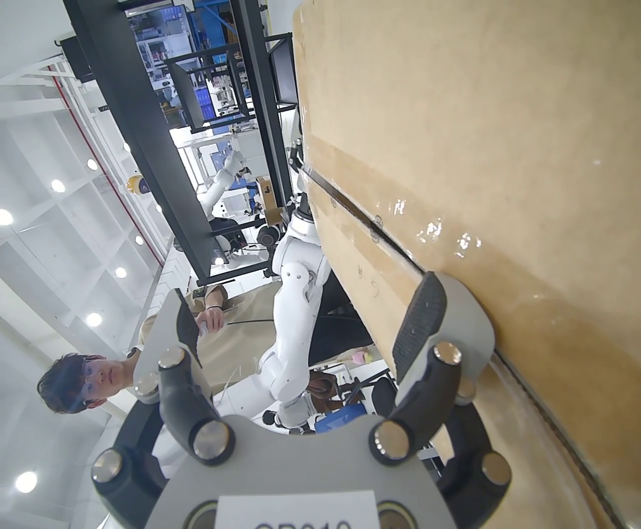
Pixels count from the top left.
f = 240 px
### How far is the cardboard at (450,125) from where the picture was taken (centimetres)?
7.5

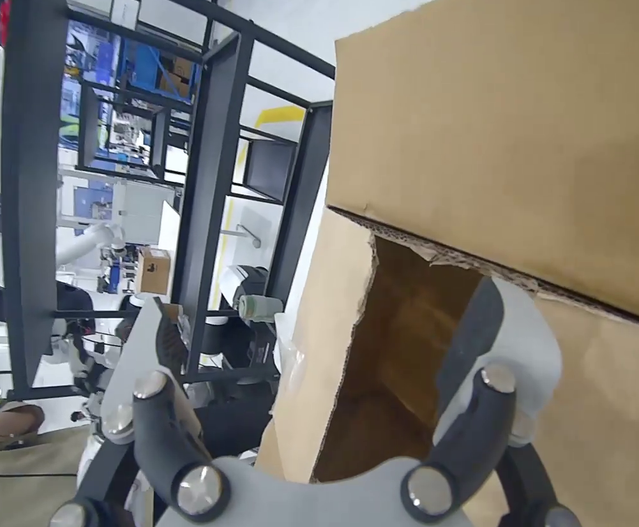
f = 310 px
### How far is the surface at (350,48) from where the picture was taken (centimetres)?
21.8

